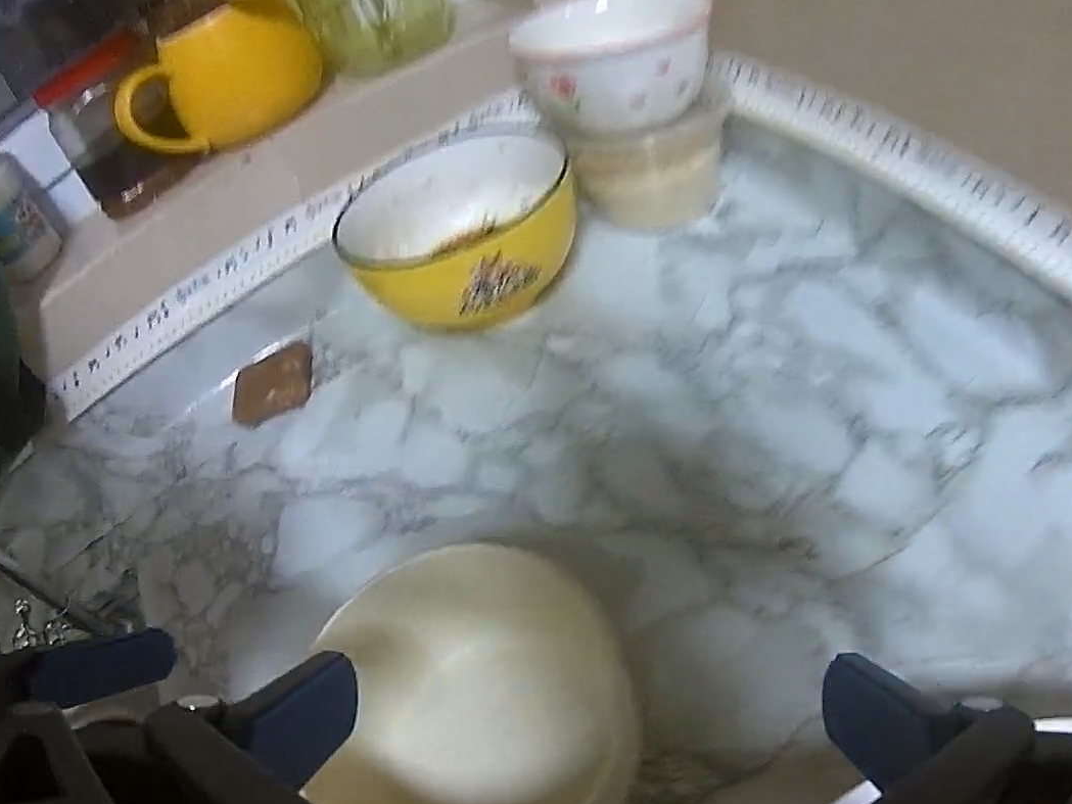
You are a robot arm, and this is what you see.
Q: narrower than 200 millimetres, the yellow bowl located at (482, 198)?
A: yep
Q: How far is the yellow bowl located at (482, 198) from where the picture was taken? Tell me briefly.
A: Around 425 millimetres.
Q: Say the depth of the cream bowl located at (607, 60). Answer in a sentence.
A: It's roughly 322 millimetres from the lens.
